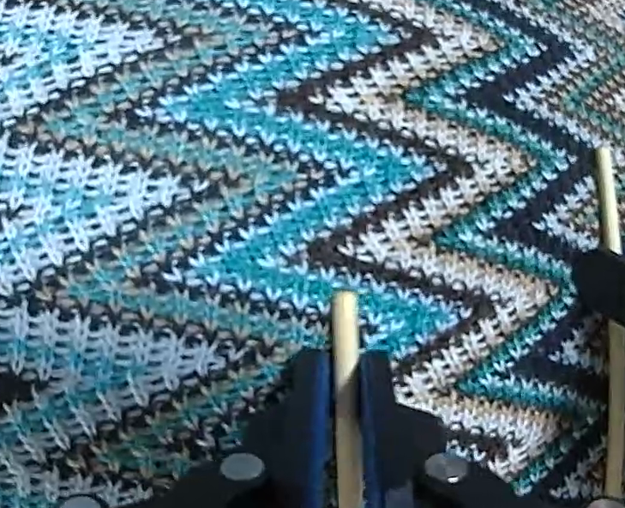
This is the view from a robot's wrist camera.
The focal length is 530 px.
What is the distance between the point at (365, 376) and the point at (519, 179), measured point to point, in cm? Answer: 7.7 centimetres
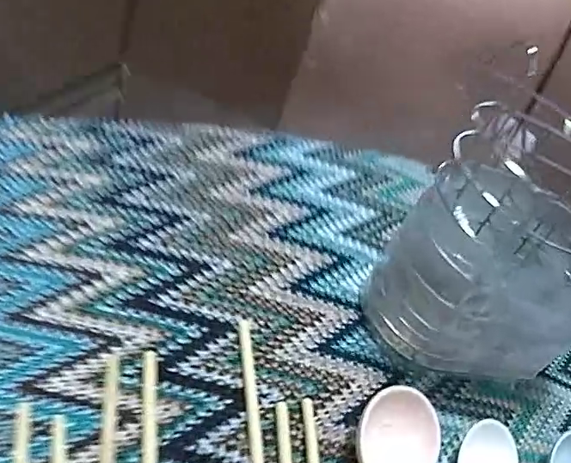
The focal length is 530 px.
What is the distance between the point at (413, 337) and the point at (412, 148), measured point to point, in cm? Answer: 85.1 centimetres
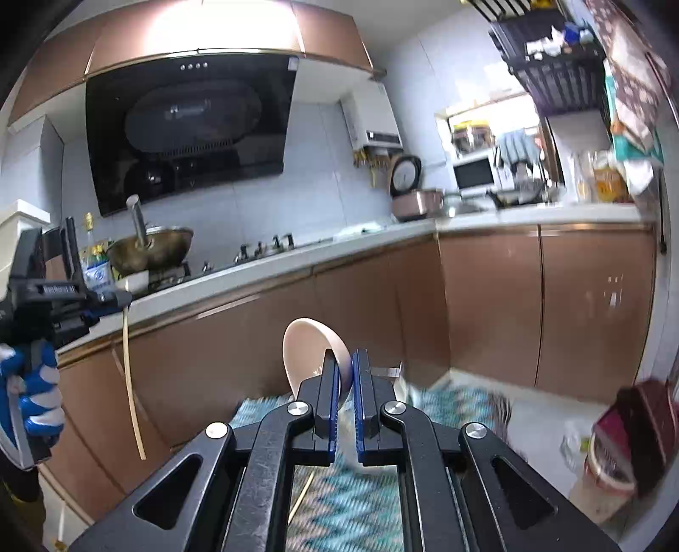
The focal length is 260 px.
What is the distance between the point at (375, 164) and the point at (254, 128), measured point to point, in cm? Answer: 83.7 centimetres
